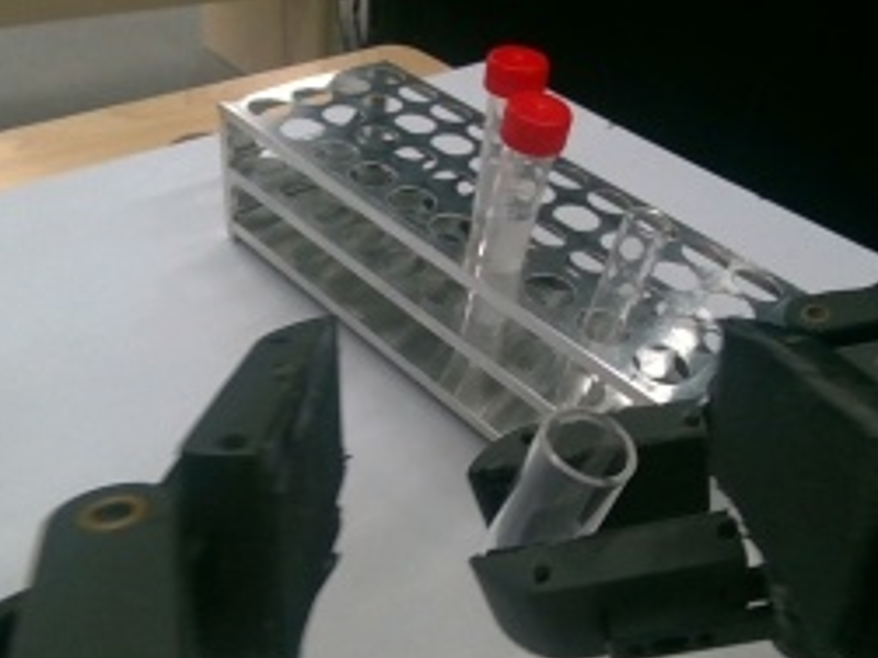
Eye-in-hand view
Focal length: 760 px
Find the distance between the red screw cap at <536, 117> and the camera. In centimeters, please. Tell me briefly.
22.6 centimetres.
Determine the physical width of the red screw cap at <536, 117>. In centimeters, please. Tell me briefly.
Somewhere near 2.0 centimetres.
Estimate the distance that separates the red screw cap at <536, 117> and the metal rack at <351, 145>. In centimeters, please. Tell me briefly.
About 12.1 centimetres.
